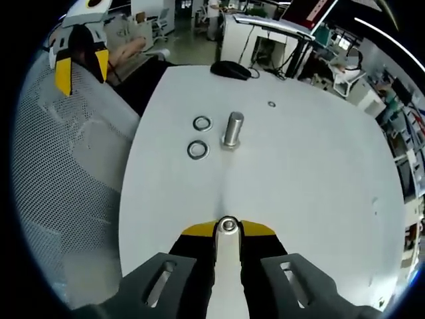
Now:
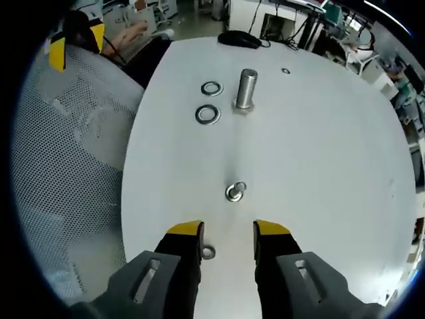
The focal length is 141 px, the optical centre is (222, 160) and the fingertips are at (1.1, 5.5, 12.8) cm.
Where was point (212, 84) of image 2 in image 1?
[203, 118]
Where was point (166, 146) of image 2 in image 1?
[160, 177]
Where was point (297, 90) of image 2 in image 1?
[282, 124]
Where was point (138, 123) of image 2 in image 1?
[134, 152]
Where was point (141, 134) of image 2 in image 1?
[137, 163]
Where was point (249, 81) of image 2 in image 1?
[236, 124]
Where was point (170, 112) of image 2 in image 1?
[164, 145]
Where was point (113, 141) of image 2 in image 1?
[110, 165]
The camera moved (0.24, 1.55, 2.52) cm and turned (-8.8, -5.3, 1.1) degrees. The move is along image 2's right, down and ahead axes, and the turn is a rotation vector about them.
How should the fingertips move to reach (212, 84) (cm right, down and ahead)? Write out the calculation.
In image 1: (203, 118)
Lens distortion: too large to triangulate
Depth: about 21.3 cm
Right of the camera: about -1.6 cm
Down from the camera: about -12.9 cm
Offset = (right, down, depth) - fingertips = (-1.6, -12.9, 21.3) - (1.1, 5.5, 12.8) = (-2.7, -18.4, 8.5) cm
Would closing now pinch that exact spot? no
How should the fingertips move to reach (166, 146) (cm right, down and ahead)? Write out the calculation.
In image 1: (160, 177)
Lens distortion: too large to triangulate
Depth: about 17.8 cm
Right of the camera: about -7.5 cm
Down from the camera: about -1.8 cm
Offset = (right, down, depth) - fingertips = (-7.5, -1.8, 17.8) - (1.1, 5.5, 12.8) = (-8.6, -7.3, 5.0) cm
Would closing now pinch that exact spot? no
